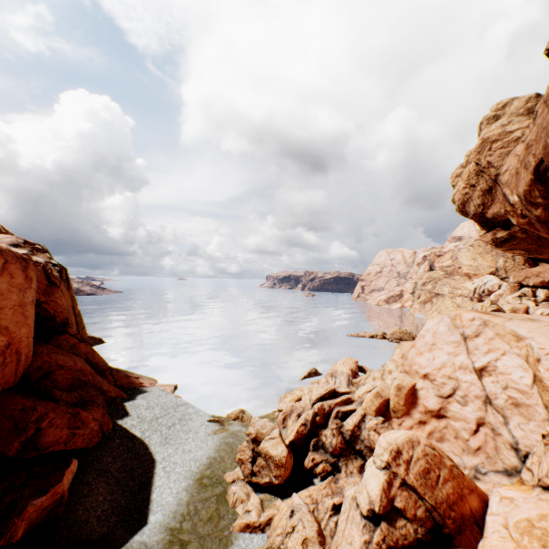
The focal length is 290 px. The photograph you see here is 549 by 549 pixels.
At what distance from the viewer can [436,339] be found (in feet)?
53.0

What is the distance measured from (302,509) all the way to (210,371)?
25.9m

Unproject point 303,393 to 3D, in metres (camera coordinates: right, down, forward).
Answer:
(2.35, 9.74, 23.60)

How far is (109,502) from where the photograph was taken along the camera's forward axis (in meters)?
13.2

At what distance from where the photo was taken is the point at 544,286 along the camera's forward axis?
64799mm

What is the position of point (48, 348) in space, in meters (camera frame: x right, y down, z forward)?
(-17.66, 5.78, 22.34)

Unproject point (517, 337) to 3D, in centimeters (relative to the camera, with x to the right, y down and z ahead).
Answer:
(1095, 285, 1322)

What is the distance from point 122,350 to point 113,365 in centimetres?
742

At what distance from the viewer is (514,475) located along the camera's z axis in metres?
12.3

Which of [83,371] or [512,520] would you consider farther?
[83,371]

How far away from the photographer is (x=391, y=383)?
18.2m

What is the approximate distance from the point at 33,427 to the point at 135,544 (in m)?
8.39

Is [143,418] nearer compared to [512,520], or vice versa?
[512,520]

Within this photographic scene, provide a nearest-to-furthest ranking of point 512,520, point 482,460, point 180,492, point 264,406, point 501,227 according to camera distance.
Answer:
point 512,520 → point 482,460 → point 180,492 → point 264,406 → point 501,227

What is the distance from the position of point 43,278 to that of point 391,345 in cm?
5304

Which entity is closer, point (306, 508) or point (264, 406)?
point (306, 508)

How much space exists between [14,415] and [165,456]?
27.9 feet

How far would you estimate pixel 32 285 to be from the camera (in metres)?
20.1

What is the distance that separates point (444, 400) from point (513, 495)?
4.92 metres

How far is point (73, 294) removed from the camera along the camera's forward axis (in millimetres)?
32945

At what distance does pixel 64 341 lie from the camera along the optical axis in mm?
26218

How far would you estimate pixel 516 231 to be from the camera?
37662mm

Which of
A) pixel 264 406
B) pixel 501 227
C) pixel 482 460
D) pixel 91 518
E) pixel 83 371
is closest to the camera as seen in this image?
pixel 91 518
